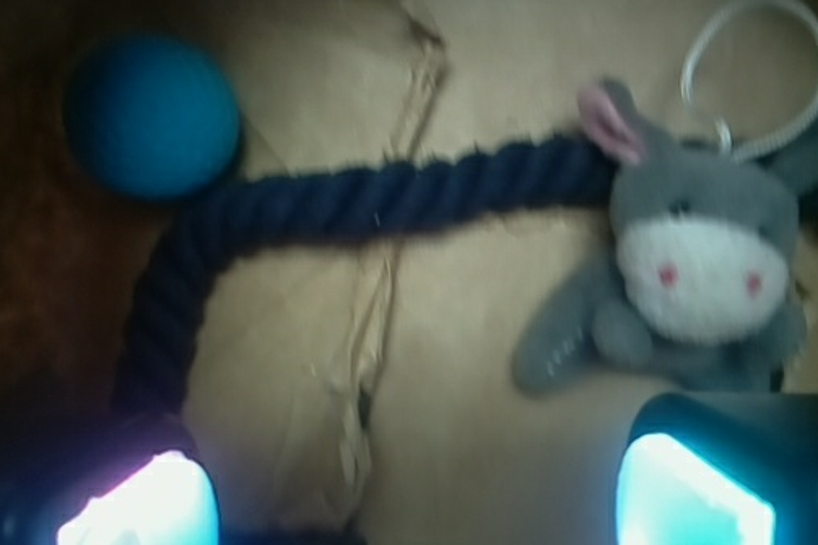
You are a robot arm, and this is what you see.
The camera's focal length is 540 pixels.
A grasp on the teal ball at (150, 111) requires a jaw opening of about four centimetres.
Between the teal ball at (150, 111) and the gray animal at (685, 303), the more distant from the lens is the teal ball.
